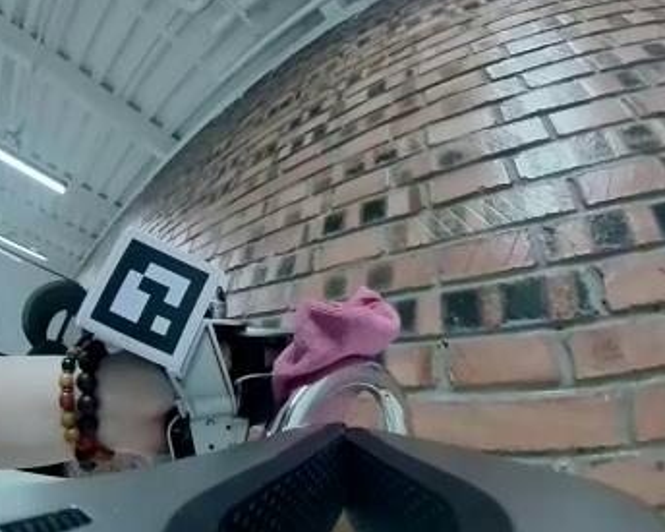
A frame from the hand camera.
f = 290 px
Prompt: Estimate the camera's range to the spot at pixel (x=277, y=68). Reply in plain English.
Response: I'd estimate 123.2 cm.

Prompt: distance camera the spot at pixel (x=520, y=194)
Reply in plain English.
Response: Somewhere near 31.5 cm.

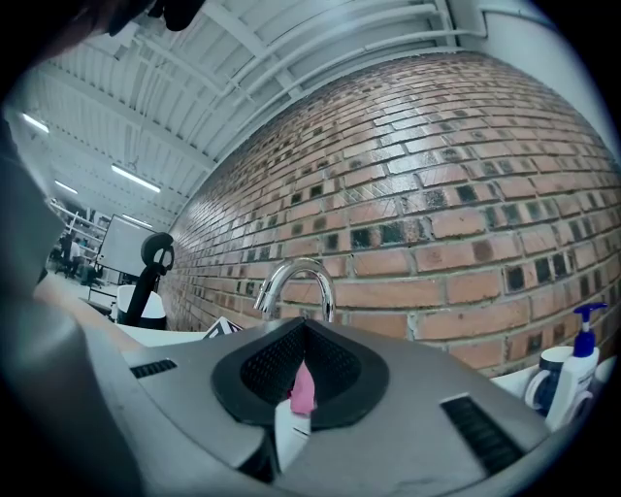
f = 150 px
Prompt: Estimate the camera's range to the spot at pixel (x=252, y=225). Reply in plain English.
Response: I'd estimate 58.0 cm.

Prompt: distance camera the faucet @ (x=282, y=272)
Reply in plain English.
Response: Somewhere near 17.0 cm.

